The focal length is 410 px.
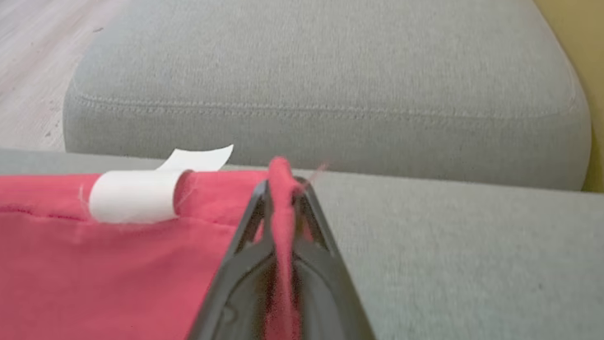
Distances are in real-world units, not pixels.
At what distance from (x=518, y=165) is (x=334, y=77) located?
0.614 ft

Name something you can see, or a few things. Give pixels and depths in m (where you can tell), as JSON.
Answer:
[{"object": "grey cushions", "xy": [344, 11], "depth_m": 0.444}, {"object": "white label", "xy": [133, 196]}]

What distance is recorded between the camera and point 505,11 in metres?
0.461

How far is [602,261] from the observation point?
22.4 cm

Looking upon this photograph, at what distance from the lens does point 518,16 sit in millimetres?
456

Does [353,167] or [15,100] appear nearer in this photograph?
[353,167]

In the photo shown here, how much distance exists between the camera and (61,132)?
86.6 cm

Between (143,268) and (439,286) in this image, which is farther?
(439,286)

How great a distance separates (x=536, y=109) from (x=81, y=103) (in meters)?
0.444

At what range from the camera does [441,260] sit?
221 millimetres

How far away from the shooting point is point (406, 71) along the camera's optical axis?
0.387 meters

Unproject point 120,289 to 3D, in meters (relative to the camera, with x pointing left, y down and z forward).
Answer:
(0.081, 0.053, 0.178)

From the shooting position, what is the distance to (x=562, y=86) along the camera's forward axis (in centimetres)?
39.2

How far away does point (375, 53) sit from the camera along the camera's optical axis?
0.400 meters

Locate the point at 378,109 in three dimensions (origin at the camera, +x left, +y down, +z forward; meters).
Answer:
(-0.069, -0.056, 0.376)

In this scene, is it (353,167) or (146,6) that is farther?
(146,6)

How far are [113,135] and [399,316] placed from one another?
33.2cm

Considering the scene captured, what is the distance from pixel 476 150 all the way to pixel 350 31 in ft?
0.562
